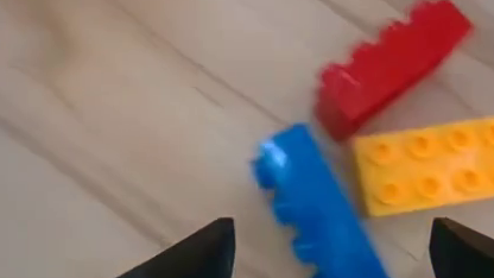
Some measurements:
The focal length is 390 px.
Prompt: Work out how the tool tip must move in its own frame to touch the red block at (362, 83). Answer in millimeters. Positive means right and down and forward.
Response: [15, -34, 58]

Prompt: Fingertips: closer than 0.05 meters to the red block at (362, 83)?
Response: no

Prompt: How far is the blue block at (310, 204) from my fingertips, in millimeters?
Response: 32

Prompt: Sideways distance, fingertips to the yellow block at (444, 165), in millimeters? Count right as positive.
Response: 48

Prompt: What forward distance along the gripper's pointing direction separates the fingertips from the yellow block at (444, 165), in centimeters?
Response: 5.0

